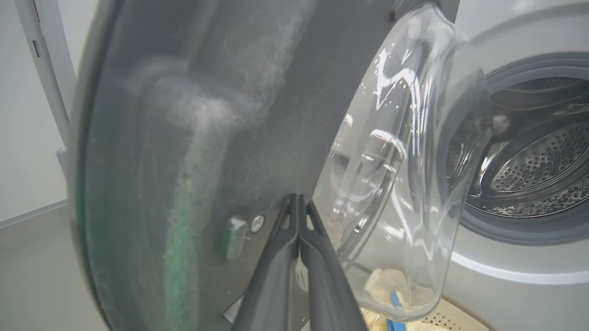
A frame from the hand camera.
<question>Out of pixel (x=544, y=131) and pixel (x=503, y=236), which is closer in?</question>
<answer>pixel (x=544, y=131)</answer>
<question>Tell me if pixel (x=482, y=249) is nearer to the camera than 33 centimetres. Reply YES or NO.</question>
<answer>NO</answer>
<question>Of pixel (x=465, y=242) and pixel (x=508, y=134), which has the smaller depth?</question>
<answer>pixel (x=508, y=134)</answer>
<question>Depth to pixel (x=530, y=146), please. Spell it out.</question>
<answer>thirty-six centimetres</answer>
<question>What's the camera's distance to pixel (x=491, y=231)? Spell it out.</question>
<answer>forty-one centimetres</answer>
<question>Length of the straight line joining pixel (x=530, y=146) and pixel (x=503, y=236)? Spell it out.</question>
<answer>seventeen centimetres</answer>
